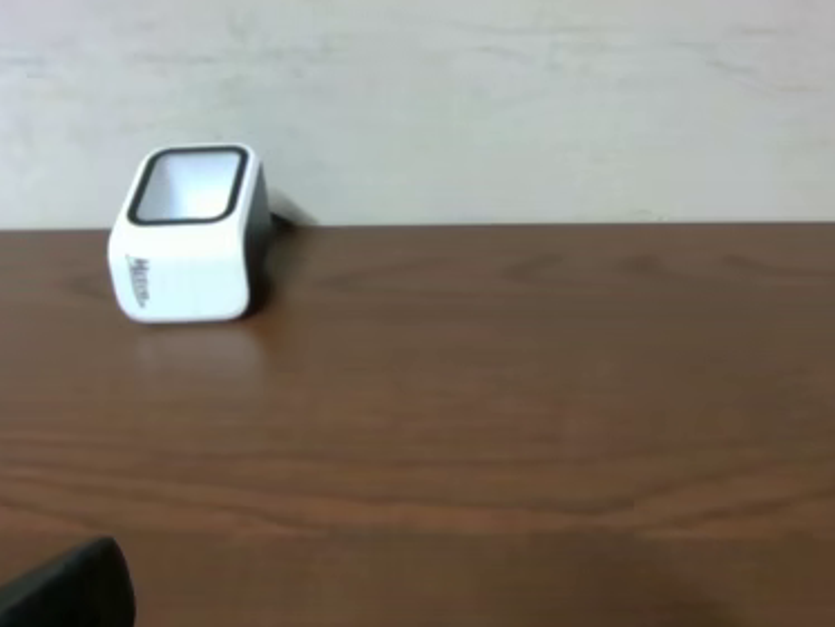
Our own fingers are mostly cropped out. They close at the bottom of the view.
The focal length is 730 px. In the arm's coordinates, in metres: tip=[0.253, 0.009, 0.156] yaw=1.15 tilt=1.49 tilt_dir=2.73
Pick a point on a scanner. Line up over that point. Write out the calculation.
Scanner: at (188, 235)
Going straight down, the gripper lands: below the image
Gap right in the image ≈ -0.193 m
Gap up in the image ≈ 0.361 m
Image right, in the arm's axes = (cos(yaw), sin(yaw)) = (cos(1.15), sin(1.15)) = (0.408, 0.913)
Image up, in the arm's axes = (-sin(yaw), cos(yaw)) = (-0.913, 0.408)
Move = gap right · image right + gap up · image up = -0.193 · (0.408, 0.913) + 0.361 · (-0.913, 0.408) = (-0.408, -0.029) m
Goal = tip + move = (0.253, 0.009) + (-0.408, -0.029) = (-0.155, -0.020) m
Length of the move = √((-0.408)² + (-0.029)²) = 0.409 m
Lined up to begin with (within 0.02 m)? 0.409 ≥ 0.02, so no
